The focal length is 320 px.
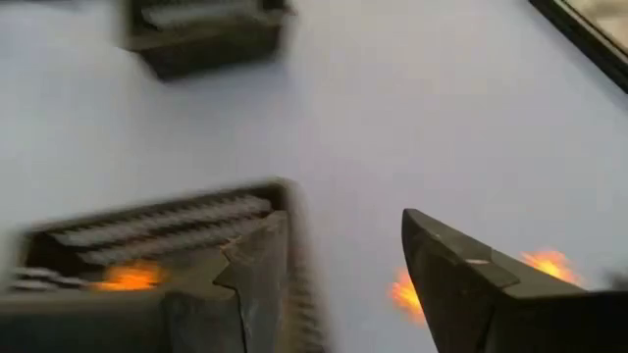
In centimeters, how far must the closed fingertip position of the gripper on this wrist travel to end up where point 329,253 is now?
12.1

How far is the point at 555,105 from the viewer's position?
0.309 m

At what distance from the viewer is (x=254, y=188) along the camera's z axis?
0.190 m

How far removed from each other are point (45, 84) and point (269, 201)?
0.891ft

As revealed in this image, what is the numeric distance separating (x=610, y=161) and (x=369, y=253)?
9.26 inches

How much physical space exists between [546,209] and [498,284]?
0.784ft

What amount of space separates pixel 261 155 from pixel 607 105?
341 mm

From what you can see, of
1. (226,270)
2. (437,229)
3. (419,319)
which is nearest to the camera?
(226,270)

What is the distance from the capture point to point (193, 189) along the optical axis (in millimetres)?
248

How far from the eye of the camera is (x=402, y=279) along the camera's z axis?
0.710ft

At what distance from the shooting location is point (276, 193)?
7.68 inches

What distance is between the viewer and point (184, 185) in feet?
0.818

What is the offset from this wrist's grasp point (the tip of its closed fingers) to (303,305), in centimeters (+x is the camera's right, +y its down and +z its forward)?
(-1.6, 6.4, 9.3)

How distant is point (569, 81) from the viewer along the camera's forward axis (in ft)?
1.074

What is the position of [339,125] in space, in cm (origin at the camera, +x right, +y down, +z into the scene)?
(2.3, -4.6, 28.7)

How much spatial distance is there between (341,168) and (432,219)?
0.168m

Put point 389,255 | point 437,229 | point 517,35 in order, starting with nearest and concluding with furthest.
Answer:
1. point 437,229
2. point 389,255
3. point 517,35

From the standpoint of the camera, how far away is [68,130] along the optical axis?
0.274 meters

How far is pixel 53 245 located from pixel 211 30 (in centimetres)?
19.6

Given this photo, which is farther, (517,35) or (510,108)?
(517,35)

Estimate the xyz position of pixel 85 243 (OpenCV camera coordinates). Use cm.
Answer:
(-13.4, 4.0, 18.6)

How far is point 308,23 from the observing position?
365mm

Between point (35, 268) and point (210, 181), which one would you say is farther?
point (210, 181)

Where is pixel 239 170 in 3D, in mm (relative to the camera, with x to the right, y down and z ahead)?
(-59, -5, 259)

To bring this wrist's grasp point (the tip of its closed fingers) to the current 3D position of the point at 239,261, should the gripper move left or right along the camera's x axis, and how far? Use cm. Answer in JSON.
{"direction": "left", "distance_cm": 2.6}

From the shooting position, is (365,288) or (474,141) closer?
(365,288)

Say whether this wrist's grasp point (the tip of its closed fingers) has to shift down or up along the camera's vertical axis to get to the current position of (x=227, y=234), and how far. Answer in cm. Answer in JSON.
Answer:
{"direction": "down", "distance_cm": 2.1}
